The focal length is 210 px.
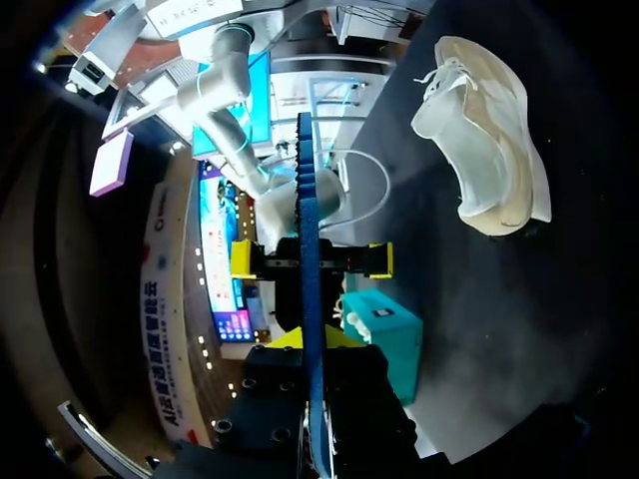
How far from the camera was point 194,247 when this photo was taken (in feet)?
18.096

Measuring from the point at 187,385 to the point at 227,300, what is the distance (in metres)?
3.051

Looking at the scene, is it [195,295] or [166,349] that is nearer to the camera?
[166,349]

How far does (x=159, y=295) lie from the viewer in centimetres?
421.6

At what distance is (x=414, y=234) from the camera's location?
47.2cm

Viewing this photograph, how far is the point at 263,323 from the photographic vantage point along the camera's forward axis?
6327mm

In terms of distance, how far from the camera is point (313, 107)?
209.0cm

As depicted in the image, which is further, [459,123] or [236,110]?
[236,110]

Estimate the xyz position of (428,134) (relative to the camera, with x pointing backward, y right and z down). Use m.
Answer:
(-0.176, 0.115, -0.115)

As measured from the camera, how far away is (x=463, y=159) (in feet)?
0.592

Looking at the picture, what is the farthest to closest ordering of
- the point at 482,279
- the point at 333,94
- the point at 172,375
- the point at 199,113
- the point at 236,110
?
the point at 172,375 → the point at 333,94 → the point at 236,110 → the point at 199,113 → the point at 482,279

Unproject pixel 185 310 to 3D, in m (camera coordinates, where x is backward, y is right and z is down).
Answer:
(-4.823, -3.672, 1.840)

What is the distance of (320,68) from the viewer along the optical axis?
149.4 centimetres

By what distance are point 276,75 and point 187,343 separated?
6.239m

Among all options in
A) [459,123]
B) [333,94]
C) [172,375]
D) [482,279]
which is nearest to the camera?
[459,123]

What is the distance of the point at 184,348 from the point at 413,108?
610.5 centimetres

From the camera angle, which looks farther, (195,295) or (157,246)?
(195,295)

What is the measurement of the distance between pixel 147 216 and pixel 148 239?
0.656 m

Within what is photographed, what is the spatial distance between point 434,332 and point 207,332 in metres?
6.838

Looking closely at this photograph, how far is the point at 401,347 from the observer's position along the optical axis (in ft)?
1.442

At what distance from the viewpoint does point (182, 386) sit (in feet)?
13.025

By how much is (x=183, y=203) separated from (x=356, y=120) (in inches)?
194.55

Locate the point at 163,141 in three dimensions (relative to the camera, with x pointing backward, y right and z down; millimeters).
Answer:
(-3462, -3557, -2380)
